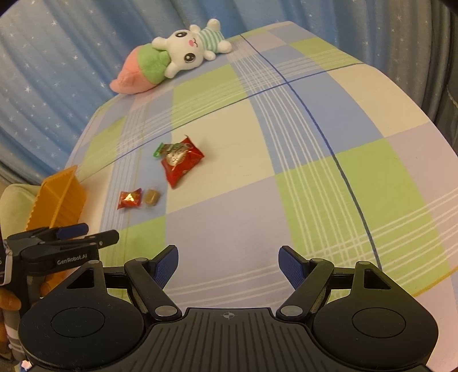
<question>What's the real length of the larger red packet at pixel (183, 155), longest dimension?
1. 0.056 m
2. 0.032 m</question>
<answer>1</answer>
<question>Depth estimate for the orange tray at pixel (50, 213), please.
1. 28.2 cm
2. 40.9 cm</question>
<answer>2</answer>
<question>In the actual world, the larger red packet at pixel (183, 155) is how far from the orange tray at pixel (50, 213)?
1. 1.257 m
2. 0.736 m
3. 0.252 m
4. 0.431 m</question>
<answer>4</answer>
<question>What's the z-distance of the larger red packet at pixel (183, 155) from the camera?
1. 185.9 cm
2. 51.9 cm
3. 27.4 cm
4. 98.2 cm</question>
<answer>3</answer>
